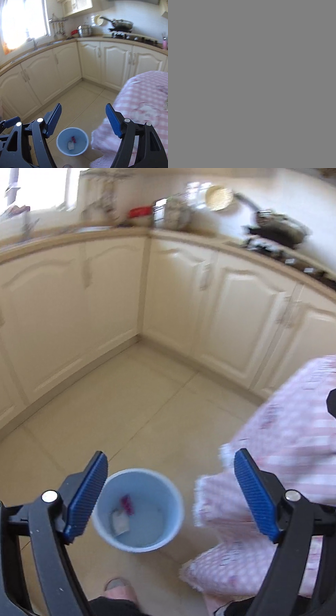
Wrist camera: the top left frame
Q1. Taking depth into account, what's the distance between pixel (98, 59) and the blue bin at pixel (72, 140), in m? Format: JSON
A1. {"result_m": 1.023}

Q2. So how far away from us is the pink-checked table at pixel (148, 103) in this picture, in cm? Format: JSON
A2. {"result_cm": 16.0}

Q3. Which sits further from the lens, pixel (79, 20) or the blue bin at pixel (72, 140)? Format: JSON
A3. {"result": "pixel (79, 20)"}

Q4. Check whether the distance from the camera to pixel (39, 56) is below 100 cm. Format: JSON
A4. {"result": true}

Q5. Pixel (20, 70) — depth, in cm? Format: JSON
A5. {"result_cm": 64.1}

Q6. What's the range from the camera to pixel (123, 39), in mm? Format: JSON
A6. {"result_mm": 703}

